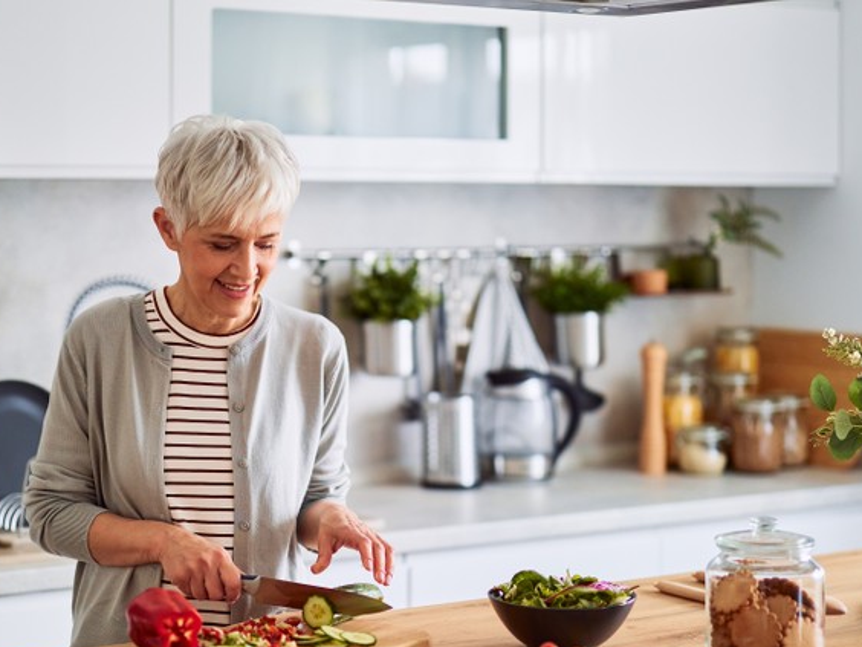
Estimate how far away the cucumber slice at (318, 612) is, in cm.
210.5
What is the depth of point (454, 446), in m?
3.85
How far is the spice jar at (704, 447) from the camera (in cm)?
410.2
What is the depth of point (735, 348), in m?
4.36
